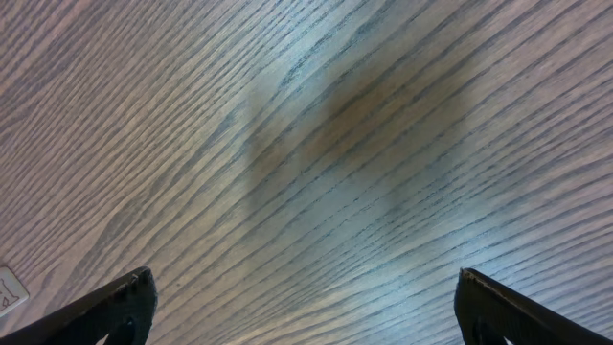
- Which lies at a shorter distance from the camera: the surface at column 264, row 324 or the surface at column 581, row 69?
- The surface at column 581, row 69
- From where this photo was taken, how far away is the surface at column 316, row 188?
- 17 centimetres
- Does the surface at column 371, row 222 fall at a range of less than 30 centimetres from the camera?
- Yes
- Estimate the camera's range to the surface at column 316, row 157.
- 17 centimetres
- How far away from the viewer does the surface at column 108, row 144 sit?
- 19 centimetres
- Say the depth of the surface at column 241, row 86.
- 16 centimetres
